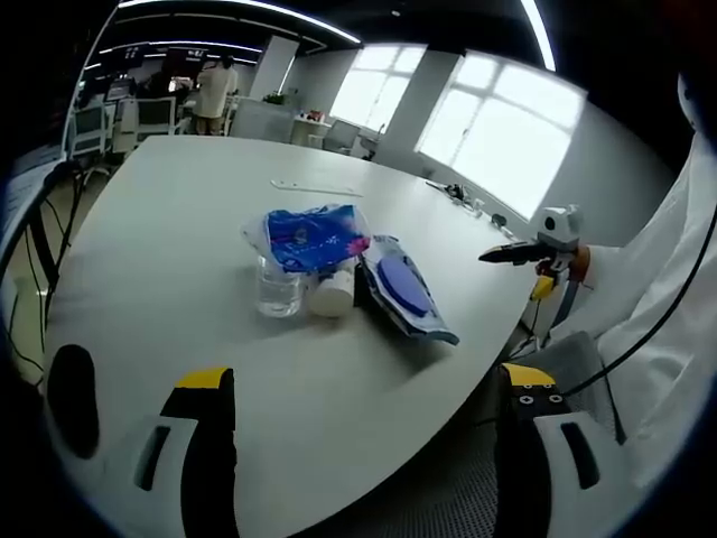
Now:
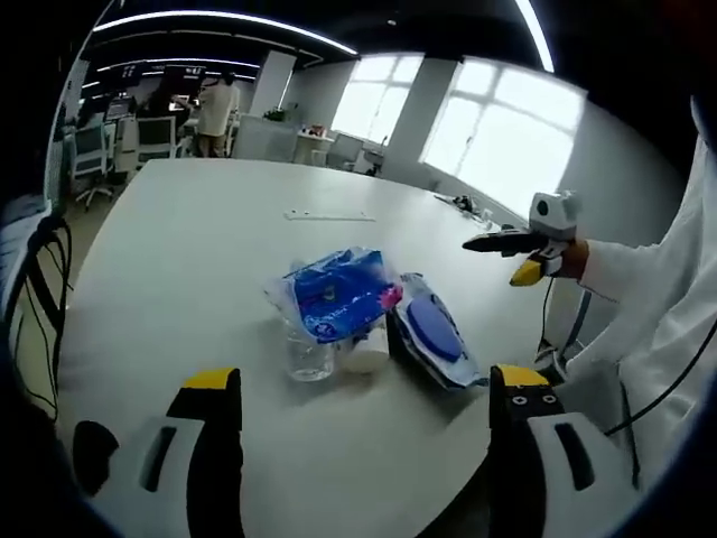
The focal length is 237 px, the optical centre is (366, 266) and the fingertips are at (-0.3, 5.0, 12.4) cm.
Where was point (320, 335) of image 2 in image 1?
[287, 266]
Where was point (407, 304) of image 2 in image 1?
[378, 259]
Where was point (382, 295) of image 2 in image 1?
[351, 244]
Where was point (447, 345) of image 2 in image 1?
[415, 301]
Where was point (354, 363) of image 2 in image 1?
[321, 304]
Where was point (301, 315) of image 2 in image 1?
[272, 248]
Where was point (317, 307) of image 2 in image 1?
[288, 245]
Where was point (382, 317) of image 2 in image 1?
[349, 263]
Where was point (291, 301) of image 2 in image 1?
[265, 238]
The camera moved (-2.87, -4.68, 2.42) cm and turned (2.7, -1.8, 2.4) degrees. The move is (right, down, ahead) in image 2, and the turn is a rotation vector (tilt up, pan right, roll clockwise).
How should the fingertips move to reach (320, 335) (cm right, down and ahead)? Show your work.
Same point in image 1: (287, 266)
Lens distortion: small
Corrected for the turn = (287, 266) rotated by (-2.7, 1.8, -2.4) degrees = (295, 280)
Disparity in y = 280 − 335 = -55 px
Pixels from centre = 280 − 266 = 14 px
Depth = (focal length × move down − pixels from centre × move ahead) / disparity = (237 × (-4.68) − 14 × 2.42) / (-55) = (-1109.16 − 33.88) / (-55) = -1143.04 / (-55) = 20.8 cm
Right of the camera ≈ -4.1 cm
Down from the camera ≈ 6.3 cm
Offset = (right, down, depth) − fingertips = (-4.1, 6.3, 20.8) − (-0.3, 5.0, 12.4) = (-3.8, 1.3, 8.4) cm
Between the fingers? no
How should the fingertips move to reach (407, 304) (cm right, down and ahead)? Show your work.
Same point in image 1: (378, 259)
Lens distortion: small
Corrected for the turn = (378, 259) rotated by (-2.7, 1.8, -2.4) degrees = (385, 270)
Disparity in y = 270 − 304 = -34 px
Pixels from centre = 270 − 266 = 4 px
Depth = (focal length × move down − pixels from centre × move ahead) / disparity = (237 × (-4.68) − 4 × 2.42) / (-34) = (-1109.16 − 9.68) / (-34) = -1118.84 / (-34) = 32.9 cm
Right of the camera = (x − centre x) × depth / focal length = (407 − 366) × 32.9 / 237 = 5.7 cm
Down from the camera = (y − centre y) × depth / focal length = (304 − 266) × 32.9 / 237 = 5.3 cm
Offset = (right, down, depth) − fingertips = (5.7, 5.3, 32.9) − (-0.3, 5.0, 12.4) = (6.0, 0.3, 20.5) cm
Between the fingers? no
